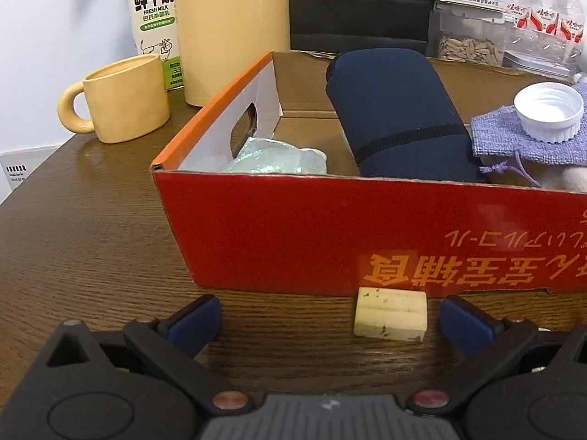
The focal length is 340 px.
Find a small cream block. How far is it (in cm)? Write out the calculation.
Pixel: (390, 314)
Edge pixels: (355, 311), (427, 317)
Apparent size = √((427 − 355)² + (317 − 311)²) = 72 px
True size ≈ 3.1 cm
Distance from the camera = focal length × true size ÷ apparent size = 340 × 3.1 ÷ 72 = 14.6 cm
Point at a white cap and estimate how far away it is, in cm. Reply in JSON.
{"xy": [548, 111], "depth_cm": 15.1}
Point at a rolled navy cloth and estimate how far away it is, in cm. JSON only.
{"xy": [394, 116], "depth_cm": 17.0}
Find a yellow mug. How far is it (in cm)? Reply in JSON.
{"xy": [123, 100], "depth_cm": 28.7}
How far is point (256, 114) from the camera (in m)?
0.255
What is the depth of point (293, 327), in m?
0.148
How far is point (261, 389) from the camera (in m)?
0.124
